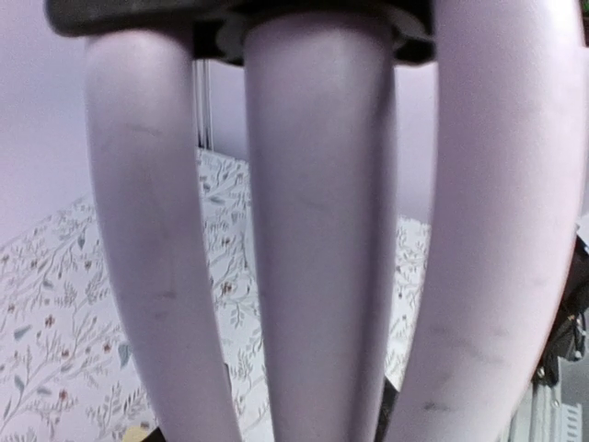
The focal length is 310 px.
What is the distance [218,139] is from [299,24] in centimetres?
77.5

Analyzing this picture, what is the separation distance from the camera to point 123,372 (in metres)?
0.272

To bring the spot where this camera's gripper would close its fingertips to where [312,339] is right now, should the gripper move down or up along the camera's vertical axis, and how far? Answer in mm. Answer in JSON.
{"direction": "up", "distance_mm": 33}

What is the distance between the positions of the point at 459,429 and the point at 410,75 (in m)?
0.543

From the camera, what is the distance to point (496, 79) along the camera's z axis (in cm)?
2.7

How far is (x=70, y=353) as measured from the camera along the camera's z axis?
0.899 feet

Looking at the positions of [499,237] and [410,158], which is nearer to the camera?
[499,237]

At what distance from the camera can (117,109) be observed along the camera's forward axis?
0.121ft

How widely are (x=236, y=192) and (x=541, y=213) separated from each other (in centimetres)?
55.8

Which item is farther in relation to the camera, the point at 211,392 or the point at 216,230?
the point at 216,230

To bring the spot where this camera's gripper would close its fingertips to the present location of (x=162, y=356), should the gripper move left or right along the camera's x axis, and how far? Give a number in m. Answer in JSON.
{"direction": "left", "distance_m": 0.022}

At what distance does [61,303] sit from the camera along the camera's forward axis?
32.7cm

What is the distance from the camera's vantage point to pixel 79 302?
1.097 feet

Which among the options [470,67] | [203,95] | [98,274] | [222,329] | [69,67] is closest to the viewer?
[470,67]

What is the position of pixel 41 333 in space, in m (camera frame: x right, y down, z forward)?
(-0.309, 0.144, 0.284)

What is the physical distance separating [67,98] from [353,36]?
1.934 feet

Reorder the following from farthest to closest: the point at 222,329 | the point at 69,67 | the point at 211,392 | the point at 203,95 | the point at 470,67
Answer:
the point at 203,95 → the point at 69,67 → the point at 222,329 → the point at 211,392 → the point at 470,67

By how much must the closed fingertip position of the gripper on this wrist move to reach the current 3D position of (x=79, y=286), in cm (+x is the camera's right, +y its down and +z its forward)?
(-28.9, 4.3, 26.0)

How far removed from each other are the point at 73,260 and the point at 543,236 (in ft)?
1.690

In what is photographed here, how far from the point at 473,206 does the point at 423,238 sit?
0.503 meters

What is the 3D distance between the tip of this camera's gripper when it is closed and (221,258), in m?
0.349

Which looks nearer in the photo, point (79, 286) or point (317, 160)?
point (317, 160)

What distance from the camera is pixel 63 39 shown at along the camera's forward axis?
1.215 ft

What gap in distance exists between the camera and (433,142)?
50.8cm

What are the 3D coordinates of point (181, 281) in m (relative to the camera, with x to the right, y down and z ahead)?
(-0.016, 0.010, 0.044)

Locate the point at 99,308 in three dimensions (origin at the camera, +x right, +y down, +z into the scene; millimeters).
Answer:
(-241, 115, 332)

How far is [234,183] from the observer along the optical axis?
0.595 m
